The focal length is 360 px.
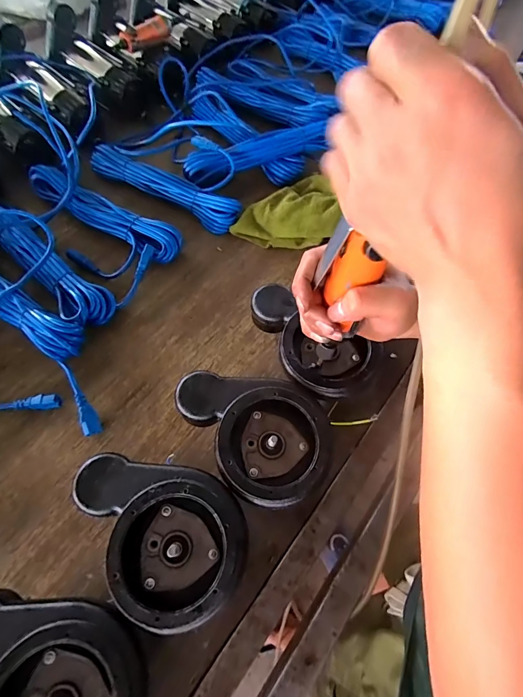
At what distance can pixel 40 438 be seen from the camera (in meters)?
0.518

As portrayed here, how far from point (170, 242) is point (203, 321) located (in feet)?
0.535

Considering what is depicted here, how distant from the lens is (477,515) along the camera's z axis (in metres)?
0.167

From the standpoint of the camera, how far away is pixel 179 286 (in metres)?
0.659

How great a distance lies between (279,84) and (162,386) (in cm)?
83.6

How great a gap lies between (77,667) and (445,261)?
0.391 metres

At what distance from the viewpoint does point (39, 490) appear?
1.591 ft

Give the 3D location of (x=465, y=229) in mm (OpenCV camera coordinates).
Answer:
(94, -55, 165)

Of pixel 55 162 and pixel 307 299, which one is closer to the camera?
pixel 307 299

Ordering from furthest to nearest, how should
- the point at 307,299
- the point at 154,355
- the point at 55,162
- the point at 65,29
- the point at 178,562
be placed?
the point at 65,29, the point at 55,162, the point at 154,355, the point at 178,562, the point at 307,299

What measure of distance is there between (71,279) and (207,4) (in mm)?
981

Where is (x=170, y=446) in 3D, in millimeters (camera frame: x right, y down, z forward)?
(-133, 144, 521)

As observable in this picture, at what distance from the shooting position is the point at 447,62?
14.6 centimetres

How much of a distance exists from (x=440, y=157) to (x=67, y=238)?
0.714 m

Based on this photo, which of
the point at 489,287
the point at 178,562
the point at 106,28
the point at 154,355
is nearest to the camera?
the point at 489,287

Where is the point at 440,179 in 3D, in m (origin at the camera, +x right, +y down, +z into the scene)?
(0.080, -0.075, 0.158)

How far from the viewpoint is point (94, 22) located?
0.900 metres

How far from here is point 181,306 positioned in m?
0.639

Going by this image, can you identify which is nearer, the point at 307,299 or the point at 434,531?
the point at 434,531

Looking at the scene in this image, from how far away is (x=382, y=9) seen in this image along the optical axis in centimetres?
115.1

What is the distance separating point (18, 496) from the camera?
18.87 inches

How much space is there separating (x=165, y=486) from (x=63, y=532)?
24.9 cm

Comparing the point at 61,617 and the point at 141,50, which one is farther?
the point at 141,50
